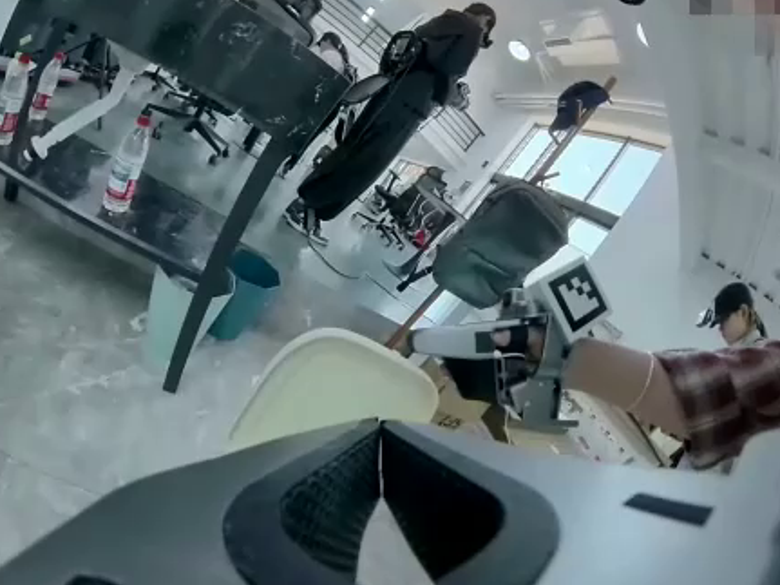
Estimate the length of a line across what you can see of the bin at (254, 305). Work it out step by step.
True size ≈ 30.3 cm
Opposite edges: (237, 335), (259, 256)
Size in pixels = √((259 - 237)² + (335 - 256)²) = 82 px
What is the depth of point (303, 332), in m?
1.214
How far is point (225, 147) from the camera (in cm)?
163.0
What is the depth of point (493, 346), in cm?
23.4
